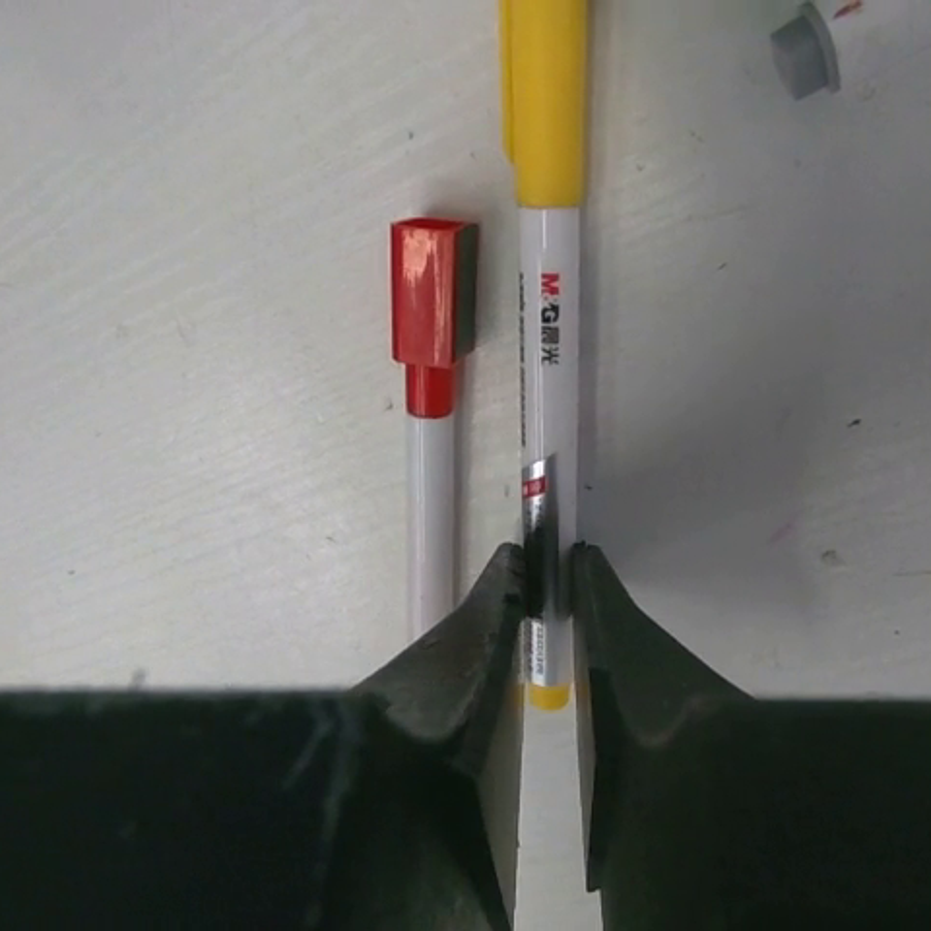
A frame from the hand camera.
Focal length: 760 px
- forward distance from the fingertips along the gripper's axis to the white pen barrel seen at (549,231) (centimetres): 2.5
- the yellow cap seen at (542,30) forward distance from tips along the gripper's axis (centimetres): 3.8
